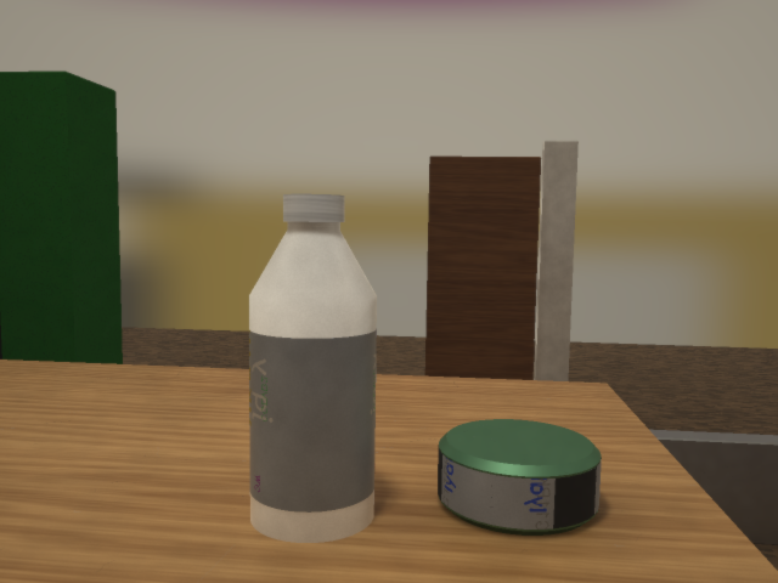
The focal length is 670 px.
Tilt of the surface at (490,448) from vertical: 90°
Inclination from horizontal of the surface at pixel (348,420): 90°
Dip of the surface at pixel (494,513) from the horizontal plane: 90°
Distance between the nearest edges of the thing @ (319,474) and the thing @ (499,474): 3.5 cm
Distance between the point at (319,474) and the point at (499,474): 8.5 cm
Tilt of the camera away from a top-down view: 84°
